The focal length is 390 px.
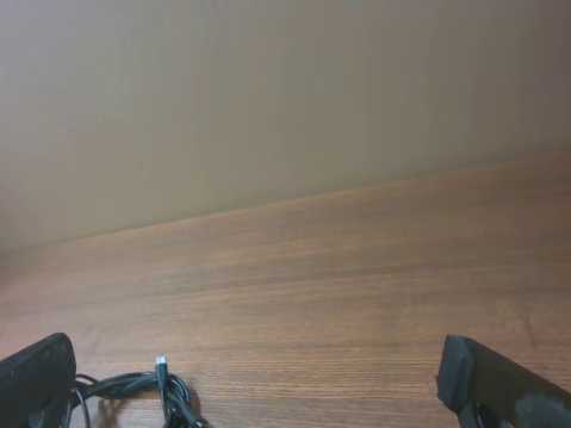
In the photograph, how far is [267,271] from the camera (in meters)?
0.48

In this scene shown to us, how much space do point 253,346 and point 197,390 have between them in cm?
6.4

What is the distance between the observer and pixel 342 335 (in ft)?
1.16

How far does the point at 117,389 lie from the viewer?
1.166ft

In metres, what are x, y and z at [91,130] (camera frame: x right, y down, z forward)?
(-0.353, -0.151, 0.678)

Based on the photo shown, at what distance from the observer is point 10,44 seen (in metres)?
0.63

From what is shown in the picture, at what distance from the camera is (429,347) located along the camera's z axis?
31.5 centimetres

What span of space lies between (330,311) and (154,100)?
458mm

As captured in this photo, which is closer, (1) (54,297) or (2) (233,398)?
(2) (233,398)

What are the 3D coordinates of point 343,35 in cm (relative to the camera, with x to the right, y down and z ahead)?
(7.9, -24.5, 53.3)

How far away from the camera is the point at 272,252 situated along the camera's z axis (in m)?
0.52

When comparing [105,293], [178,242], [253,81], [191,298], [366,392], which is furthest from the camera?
[178,242]

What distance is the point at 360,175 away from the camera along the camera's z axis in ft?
2.05

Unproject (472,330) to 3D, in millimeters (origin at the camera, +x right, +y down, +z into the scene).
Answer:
(150, 94, 318)

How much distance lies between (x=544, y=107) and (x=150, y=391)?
588 mm

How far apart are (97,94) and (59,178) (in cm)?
21.3

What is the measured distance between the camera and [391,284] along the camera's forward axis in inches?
15.53

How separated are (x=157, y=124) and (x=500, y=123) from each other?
0.53 metres

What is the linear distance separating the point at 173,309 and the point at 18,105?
1.725ft

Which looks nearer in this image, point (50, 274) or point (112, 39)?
point (112, 39)

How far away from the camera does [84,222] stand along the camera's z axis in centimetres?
78.8

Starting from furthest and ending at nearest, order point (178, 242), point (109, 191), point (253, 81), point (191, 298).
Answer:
point (109, 191) → point (178, 242) → point (253, 81) → point (191, 298)

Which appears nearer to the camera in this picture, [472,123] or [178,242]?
[472,123]
